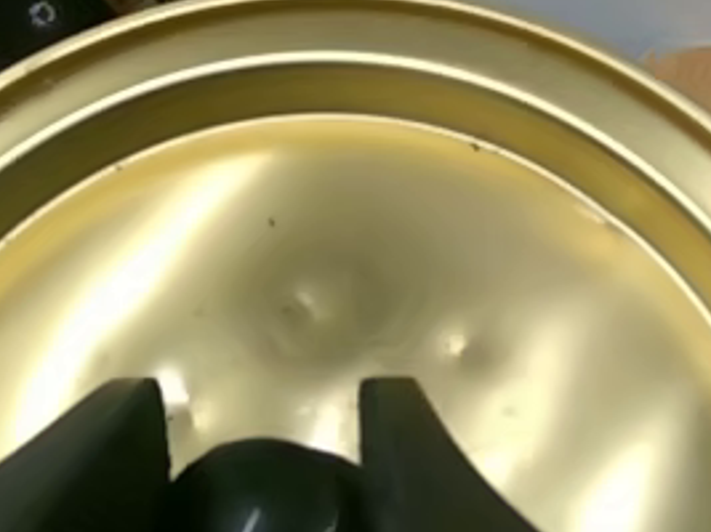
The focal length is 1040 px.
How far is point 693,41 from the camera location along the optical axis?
0.61 m

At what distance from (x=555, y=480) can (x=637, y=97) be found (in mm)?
57

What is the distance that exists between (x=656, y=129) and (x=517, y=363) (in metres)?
0.04

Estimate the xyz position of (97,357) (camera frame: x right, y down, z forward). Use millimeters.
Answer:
(-39, 14, 162)

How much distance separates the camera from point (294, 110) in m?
0.17

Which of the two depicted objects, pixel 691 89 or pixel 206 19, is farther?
pixel 691 89

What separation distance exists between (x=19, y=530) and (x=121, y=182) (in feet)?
0.29

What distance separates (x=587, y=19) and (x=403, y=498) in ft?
1.93

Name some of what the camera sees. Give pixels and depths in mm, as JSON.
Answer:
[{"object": "golden lid", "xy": [307, 248], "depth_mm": 163}]

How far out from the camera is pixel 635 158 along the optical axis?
0.15 m

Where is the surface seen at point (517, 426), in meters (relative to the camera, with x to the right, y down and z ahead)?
(0.023, 0.023, 0.151)

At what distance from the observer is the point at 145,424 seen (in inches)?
4.80

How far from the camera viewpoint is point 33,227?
0.551 feet

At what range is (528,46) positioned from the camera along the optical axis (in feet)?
0.51

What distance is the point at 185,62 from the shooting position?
164 mm

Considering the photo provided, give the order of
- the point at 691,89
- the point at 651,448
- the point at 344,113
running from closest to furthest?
the point at 651,448 → the point at 344,113 → the point at 691,89

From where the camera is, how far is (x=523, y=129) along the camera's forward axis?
0.16 m
